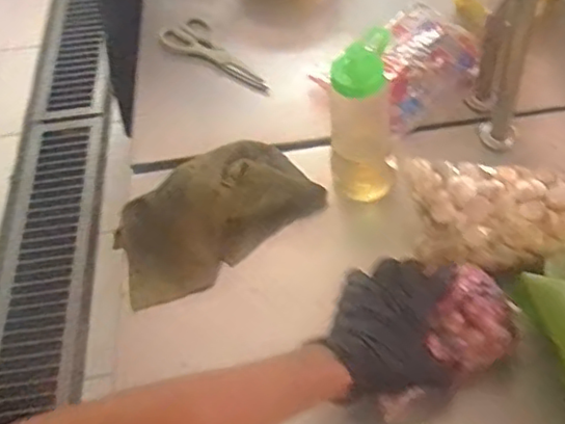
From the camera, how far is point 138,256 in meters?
0.790

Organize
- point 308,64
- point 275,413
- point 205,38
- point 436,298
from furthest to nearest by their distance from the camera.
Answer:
point 205,38, point 308,64, point 436,298, point 275,413

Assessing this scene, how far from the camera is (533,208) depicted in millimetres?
668

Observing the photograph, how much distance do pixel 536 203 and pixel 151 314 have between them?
432mm

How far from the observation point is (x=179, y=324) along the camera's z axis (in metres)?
0.748

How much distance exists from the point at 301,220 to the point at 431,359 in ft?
0.808

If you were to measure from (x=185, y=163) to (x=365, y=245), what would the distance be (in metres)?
0.245

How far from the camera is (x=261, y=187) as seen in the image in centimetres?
79.9

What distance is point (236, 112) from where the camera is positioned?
93.4 centimetres

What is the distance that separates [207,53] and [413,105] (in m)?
0.327

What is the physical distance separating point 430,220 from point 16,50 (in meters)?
2.014

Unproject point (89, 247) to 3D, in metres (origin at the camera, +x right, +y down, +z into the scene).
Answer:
(-0.495, 0.087, 1.793)

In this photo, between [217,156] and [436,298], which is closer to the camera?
[436,298]

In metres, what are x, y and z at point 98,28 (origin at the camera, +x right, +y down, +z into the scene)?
(-0.622, -0.626, 2.250)

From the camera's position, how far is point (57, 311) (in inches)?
67.99

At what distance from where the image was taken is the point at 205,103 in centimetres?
95.3

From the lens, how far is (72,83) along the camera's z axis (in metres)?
2.150

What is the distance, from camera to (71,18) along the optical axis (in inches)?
90.01

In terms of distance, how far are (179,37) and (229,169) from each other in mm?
303

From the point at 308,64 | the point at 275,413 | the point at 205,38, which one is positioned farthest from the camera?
the point at 205,38

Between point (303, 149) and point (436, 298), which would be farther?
point (303, 149)

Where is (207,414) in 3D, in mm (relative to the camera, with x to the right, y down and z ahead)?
(-49, 134, 467)

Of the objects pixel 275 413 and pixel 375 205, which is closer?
pixel 275 413
